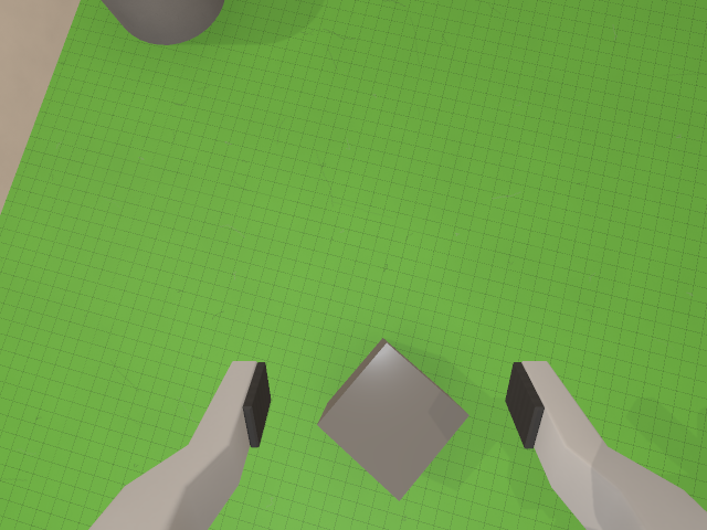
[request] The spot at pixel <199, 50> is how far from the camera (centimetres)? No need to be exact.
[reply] 27cm.
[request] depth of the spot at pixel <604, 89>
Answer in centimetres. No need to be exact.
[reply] 26cm.
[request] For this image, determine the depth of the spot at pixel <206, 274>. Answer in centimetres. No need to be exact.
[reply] 25cm.
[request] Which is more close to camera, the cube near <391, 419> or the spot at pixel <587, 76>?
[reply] The cube near <391, 419>.
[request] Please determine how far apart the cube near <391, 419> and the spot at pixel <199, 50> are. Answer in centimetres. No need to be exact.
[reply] 26cm.
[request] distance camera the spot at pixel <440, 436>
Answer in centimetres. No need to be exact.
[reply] 19cm.
